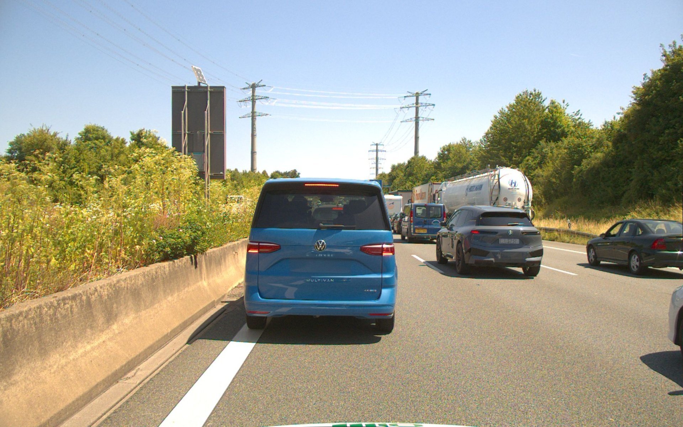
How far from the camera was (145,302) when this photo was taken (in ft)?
21.1

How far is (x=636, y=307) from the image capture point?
943 centimetres

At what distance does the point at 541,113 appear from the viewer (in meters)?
68.2

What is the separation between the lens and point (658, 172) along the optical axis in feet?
116

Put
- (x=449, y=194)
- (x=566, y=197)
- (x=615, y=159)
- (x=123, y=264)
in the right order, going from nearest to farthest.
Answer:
(x=123, y=264) < (x=449, y=194) < (x=615, y=159) < (x=566, y=197)

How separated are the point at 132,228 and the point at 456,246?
32.2 feet

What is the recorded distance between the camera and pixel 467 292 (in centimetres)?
1106

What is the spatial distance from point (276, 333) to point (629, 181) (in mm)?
40070

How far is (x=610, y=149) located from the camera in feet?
144

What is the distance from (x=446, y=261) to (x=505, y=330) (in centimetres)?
988

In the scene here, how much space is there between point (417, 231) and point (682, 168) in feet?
57.7

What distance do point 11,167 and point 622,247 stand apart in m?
15.3

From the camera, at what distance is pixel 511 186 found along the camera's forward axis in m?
28.6

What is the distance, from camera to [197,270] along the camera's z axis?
28.9 feet

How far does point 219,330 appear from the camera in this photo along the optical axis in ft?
23.8

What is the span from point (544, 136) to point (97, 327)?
6708 cm

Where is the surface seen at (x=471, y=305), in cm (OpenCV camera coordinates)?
(205, 150, 950)

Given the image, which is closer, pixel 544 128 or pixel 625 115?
pixel 625 115

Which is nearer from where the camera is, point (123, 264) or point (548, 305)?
point (123, 264)

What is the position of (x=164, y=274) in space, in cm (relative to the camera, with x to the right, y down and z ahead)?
(-229, 78, 723)

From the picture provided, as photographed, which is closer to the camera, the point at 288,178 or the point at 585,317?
the point at 288,178

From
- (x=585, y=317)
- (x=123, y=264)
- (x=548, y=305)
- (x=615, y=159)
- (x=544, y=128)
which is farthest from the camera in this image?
(x=544, y=128)

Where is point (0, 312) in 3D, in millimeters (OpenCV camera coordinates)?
(-2441, 689, 4039)
